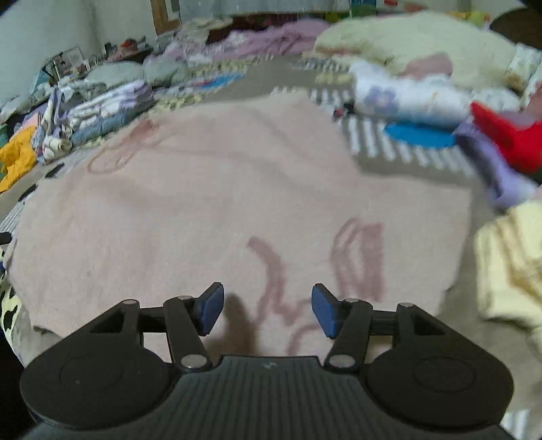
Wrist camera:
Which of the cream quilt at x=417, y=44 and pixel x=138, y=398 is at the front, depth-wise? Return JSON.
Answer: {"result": "pixel x=138, y=398"}
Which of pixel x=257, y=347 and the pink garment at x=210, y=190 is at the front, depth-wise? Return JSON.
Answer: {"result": "pixel x=257, y=347"}
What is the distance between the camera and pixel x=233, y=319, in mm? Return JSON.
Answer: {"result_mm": 165}
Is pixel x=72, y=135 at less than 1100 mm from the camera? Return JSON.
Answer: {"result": true}
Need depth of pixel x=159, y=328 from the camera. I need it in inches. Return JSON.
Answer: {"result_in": 3.2}
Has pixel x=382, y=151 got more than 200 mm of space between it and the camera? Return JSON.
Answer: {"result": true}
